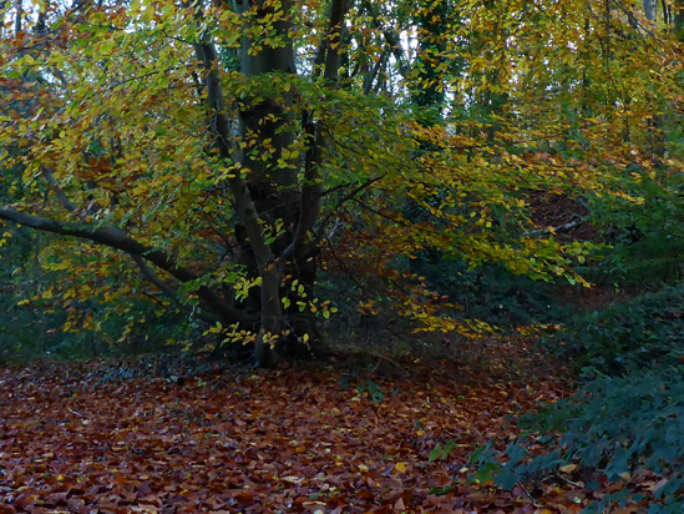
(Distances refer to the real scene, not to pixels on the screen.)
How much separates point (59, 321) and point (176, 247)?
17.7ft

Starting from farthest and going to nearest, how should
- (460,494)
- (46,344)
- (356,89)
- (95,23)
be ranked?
1. (46,344)
2. (356,89)
3. (95,23)
4. (460,494)

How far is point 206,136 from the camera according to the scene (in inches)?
323

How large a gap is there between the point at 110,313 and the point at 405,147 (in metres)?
4.61

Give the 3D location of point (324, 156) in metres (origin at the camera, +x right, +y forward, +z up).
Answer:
(-0.18, 9.05, 1.04)

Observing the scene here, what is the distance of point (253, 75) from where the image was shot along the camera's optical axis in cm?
895

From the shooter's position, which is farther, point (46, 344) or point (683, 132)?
point (46, 344)

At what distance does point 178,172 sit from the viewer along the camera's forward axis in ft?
26.2

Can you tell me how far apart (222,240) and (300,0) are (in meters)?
2.83

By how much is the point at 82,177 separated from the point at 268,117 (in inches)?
74.4

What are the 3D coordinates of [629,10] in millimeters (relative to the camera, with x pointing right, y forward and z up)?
(2756, 8161, 2351)

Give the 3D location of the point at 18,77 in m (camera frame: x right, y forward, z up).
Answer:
(-3.07, 8.43, 1.70)

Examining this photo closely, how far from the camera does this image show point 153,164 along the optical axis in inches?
322

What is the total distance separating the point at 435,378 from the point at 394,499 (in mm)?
5011

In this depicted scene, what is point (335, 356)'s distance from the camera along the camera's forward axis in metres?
10.4

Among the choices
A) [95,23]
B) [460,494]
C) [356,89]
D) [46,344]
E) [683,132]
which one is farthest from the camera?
[46,344]

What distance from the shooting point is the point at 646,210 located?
37.2ft

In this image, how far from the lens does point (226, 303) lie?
10.0m

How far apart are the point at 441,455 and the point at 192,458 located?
1.80 metres

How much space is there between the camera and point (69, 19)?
9746 mm

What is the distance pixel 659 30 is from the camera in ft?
34.0

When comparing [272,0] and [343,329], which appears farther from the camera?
[343,329]

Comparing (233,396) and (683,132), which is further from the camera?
(683,132)
